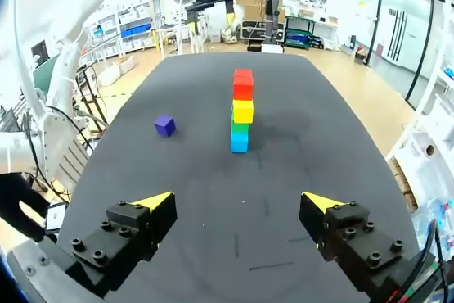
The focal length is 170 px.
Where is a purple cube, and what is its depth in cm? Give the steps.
Pixel: (164, 124)
Edges: (164, 115), (164, 137)
Apparent size = 137 - 115 = 22 px
Physical size ≈ 4.4 cm
Depth = focal length × physical size / apparent size = 170 × 4.4 / 22 = 34.0 cm
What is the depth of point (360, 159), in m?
0.303
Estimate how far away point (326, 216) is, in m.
0.068
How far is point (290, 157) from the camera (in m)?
0.308
